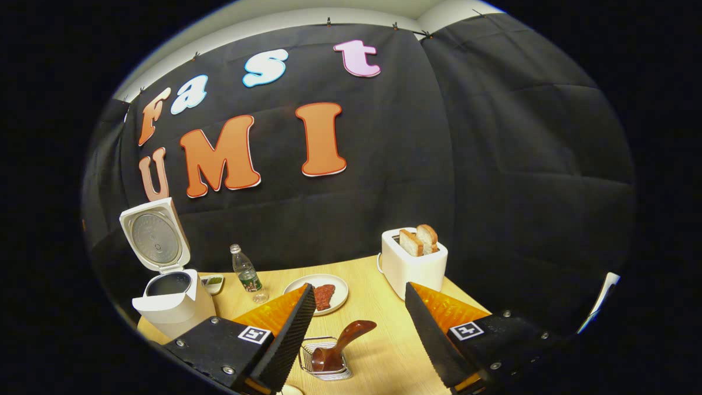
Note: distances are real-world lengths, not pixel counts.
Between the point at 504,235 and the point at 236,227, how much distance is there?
1.045 m

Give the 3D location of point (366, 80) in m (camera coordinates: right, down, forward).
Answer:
(0.060, -0.540, 0.624)

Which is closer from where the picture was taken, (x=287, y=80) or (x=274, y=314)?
(x=274, y=314)

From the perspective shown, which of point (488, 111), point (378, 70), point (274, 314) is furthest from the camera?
point (378, 70)

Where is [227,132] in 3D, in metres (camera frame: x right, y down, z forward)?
(-0.460, -0.276, 0.555)

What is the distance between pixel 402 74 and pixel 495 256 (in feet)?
3.158

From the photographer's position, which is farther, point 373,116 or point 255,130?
point 373,116

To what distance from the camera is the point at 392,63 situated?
0.636 metres

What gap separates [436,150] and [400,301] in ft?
2.157

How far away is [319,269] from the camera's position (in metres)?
0.622

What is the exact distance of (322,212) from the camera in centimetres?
68.0

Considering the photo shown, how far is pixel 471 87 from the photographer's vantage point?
560 millimetres

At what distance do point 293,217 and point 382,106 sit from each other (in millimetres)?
589

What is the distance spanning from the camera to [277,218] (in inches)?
25.84

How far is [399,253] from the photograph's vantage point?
0.387 meters

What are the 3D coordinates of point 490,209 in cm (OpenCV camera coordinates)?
(54.8, 4.8, 59.3)

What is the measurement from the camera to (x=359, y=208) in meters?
0.700

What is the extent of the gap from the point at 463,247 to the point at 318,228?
646 millimetres

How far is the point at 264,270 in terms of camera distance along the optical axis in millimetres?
680

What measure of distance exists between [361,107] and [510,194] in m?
0.675

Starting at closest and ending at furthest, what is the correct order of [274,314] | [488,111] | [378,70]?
[274,314] → [488,111] → [378,70]

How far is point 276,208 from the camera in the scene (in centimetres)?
65.0
